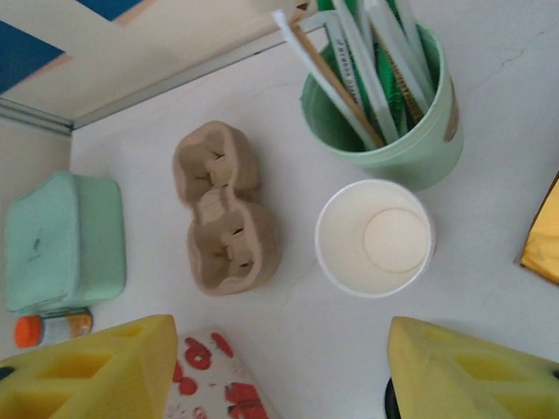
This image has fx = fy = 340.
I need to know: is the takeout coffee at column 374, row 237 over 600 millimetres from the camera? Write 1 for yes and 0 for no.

0

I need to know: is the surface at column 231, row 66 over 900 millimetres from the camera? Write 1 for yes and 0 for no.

0

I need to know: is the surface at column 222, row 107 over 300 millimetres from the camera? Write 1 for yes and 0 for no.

1

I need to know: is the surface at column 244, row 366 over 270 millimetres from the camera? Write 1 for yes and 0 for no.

1

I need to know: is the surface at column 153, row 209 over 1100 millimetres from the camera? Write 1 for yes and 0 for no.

0

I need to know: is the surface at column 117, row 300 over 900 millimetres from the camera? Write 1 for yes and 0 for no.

0

